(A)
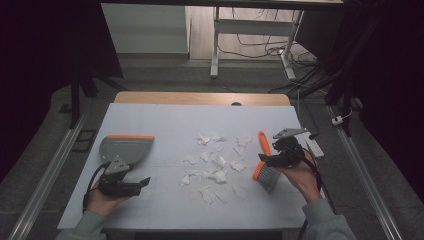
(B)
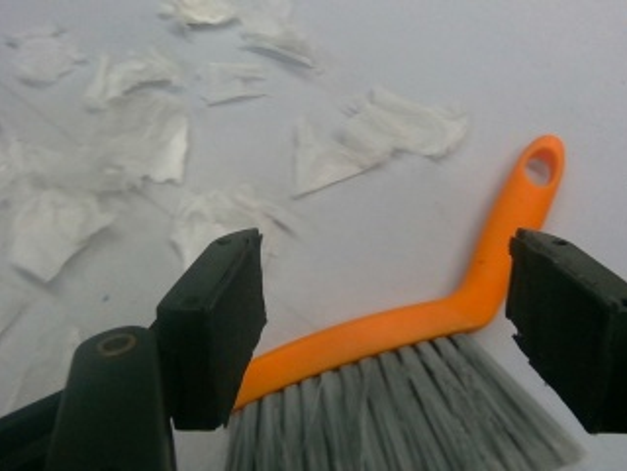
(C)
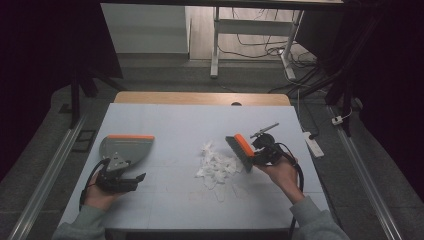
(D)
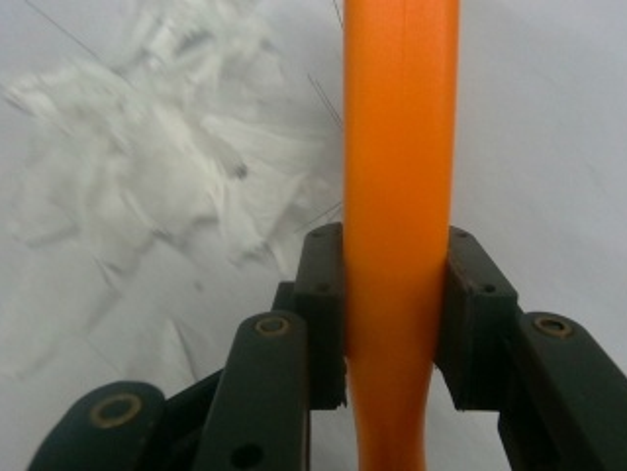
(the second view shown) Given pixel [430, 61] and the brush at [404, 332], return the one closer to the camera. The brush at [404, 332].
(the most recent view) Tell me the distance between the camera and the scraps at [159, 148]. 18.0 centimeters.
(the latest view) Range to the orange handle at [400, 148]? 7.9 centimeters.
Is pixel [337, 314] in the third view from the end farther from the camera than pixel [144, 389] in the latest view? Yes.
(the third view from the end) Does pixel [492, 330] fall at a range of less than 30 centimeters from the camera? Yes.
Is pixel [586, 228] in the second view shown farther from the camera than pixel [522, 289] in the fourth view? Yes.
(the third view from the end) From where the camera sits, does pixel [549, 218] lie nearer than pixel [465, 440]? No.
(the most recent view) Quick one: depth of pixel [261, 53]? 18.7 centimeters.
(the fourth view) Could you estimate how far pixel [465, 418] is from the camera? 15.0 centimeters.
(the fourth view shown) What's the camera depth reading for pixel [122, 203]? 17.6 centimeters.
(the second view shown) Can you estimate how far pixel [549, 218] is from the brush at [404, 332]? 10.3 centimeters.
